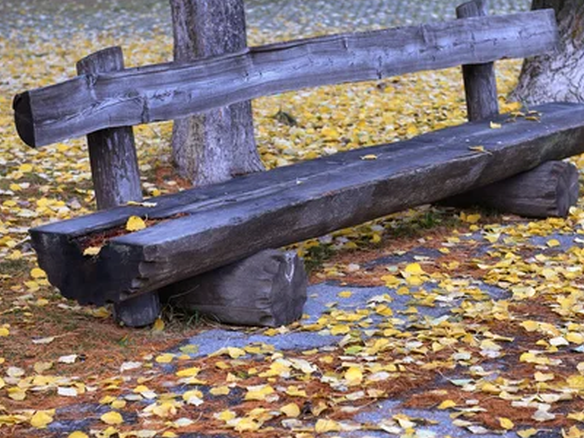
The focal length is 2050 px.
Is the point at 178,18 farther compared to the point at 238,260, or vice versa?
the point at 178,18

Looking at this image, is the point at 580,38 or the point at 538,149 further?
the point at 580,38

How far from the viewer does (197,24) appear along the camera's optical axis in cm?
1118

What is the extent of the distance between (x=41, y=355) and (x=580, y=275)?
2856mm

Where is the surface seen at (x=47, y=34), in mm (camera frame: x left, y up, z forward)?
(2728, 2061, 22910)

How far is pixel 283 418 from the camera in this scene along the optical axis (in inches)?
264

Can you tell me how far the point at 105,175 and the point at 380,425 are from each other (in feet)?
7.25

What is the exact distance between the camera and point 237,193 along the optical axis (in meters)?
8.57

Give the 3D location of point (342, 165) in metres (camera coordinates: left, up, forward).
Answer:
(-0.24, 0.25, 9.59)

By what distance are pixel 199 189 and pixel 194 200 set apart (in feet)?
1.28

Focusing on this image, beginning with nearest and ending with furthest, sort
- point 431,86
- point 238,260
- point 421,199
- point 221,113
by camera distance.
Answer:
point 238,260, point 421,199, point 221,113, point 431,86

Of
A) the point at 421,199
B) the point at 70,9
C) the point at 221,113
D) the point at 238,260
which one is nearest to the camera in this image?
the point at 238,260

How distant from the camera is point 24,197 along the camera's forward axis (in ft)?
38.8

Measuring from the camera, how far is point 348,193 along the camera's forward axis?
28.9 feet

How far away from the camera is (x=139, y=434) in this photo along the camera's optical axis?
649cm

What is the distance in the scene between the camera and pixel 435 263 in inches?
388

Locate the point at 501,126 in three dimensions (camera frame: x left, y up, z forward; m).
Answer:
(-1.16, 0.51, 11.32)

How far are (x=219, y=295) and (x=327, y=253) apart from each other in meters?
2.06

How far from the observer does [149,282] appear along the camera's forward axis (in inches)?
292

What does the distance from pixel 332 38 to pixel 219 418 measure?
3.70 m

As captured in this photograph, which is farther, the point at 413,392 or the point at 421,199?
the point at 421,199

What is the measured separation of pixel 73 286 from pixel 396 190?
221cm

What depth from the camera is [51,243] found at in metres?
7.55
